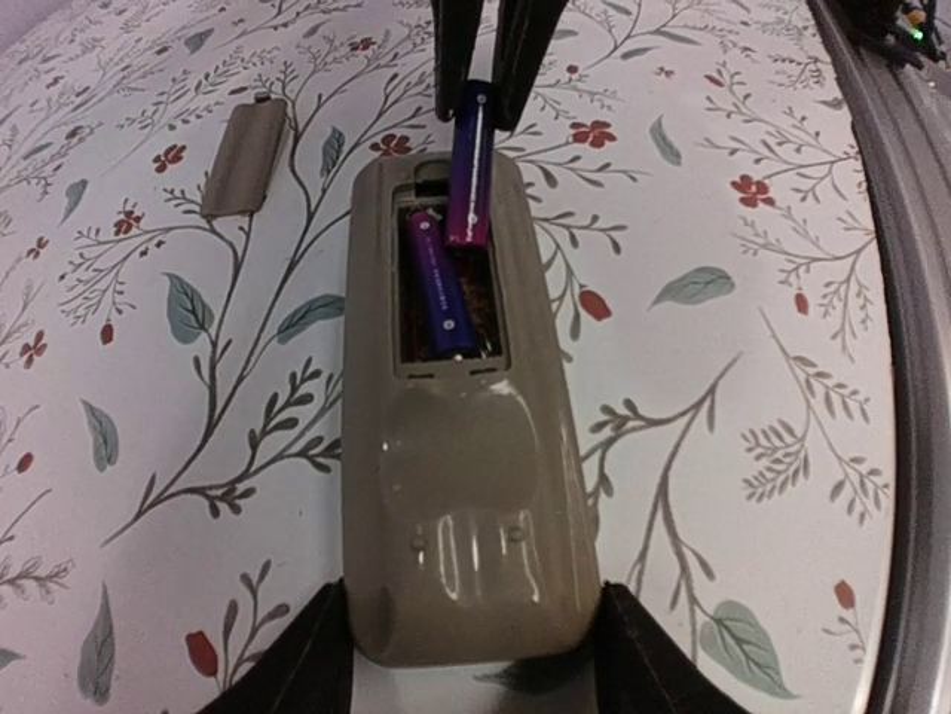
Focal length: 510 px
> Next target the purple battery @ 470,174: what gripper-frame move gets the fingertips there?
It needs 0.1 centimeters left, 7.5 centimeters up and 5.6 centimeters forward.
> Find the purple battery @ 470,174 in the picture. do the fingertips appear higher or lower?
In the picture, the fingertips appear lower than the purple battery @ 470,174.
